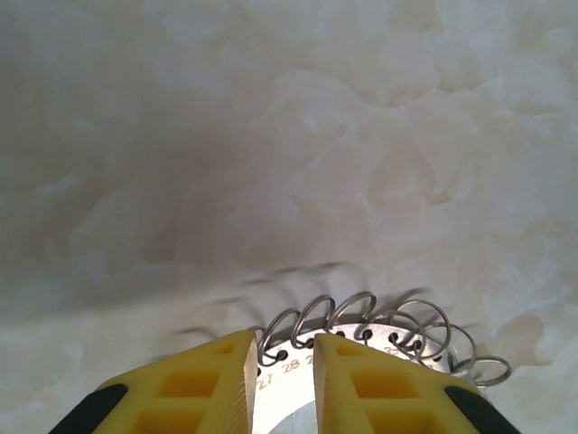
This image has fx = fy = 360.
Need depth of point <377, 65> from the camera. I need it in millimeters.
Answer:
133 mm
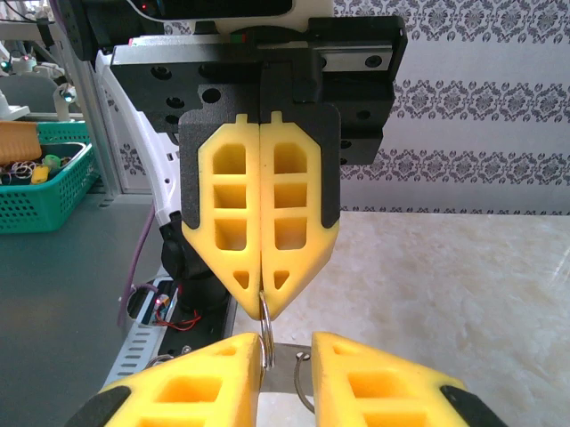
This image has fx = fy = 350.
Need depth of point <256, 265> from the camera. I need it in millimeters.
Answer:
111 mm
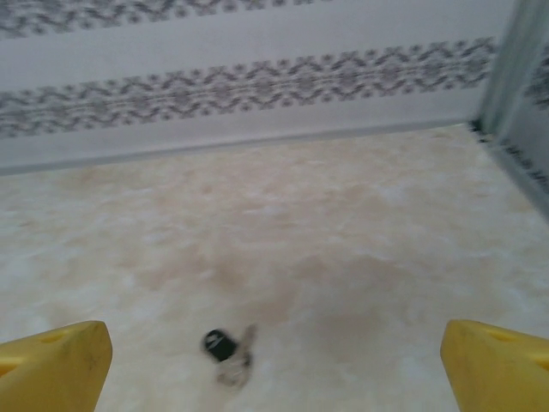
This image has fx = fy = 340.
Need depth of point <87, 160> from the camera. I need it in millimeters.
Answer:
515 mm
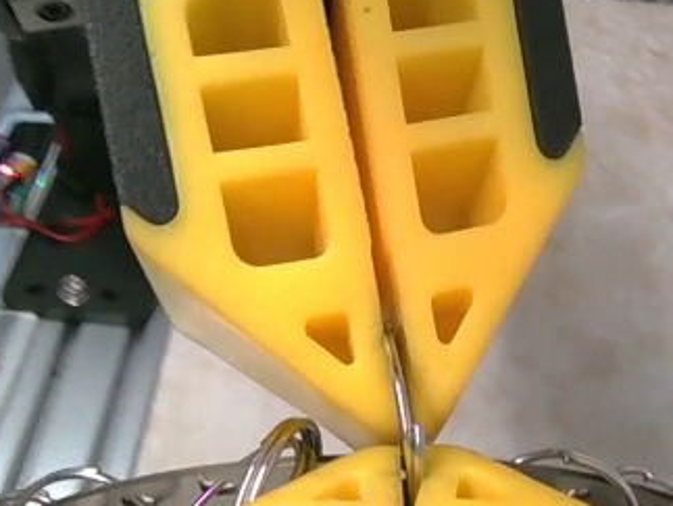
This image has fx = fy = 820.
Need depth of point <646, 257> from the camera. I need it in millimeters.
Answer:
445 mm
